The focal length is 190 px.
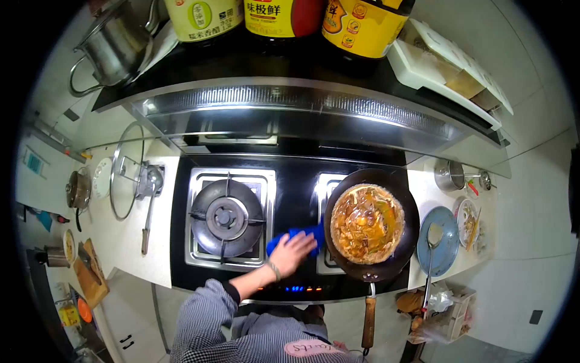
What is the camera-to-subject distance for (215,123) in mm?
624

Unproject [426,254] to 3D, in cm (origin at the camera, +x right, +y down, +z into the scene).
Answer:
(50.9, 25.4, 59.3)

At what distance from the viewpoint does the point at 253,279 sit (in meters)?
0.435

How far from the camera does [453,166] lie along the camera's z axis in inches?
22.90

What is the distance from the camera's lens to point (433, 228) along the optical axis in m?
0.622

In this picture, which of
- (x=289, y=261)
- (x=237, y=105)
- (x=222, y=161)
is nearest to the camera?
(x=237, y=105)

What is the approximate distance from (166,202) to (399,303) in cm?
181.9

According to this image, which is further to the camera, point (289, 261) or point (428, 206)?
point (428, 206)

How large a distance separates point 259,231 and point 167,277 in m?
0.406

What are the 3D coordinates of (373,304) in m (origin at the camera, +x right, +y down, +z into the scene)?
(0.201, 0.310, 0.410)

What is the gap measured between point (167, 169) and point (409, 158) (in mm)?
967

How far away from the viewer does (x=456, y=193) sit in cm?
68.5

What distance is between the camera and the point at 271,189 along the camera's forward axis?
1.955 ft

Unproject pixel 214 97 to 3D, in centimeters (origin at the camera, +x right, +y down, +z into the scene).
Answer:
(-18.3, -20.2, 33.3)

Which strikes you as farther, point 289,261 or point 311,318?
point 311,318

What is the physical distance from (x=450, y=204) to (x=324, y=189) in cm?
64.3

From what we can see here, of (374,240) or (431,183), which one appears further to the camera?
(431,183)

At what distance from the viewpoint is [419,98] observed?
0.207m

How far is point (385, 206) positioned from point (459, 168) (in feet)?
1.564

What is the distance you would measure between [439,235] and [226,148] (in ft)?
3.046

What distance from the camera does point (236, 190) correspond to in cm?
56.7

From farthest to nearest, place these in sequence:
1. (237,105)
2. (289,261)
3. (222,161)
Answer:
(222,161) → (289,261) → (237,105)

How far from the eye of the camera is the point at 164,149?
0.571 metres
